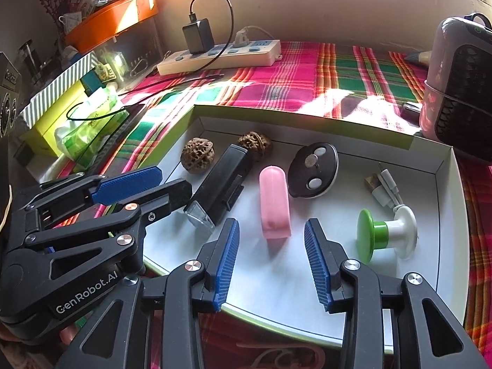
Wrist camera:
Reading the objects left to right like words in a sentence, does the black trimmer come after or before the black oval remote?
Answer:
Before
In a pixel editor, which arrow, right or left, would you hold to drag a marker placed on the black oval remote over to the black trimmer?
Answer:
Left
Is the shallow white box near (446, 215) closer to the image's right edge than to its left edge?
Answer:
Yes
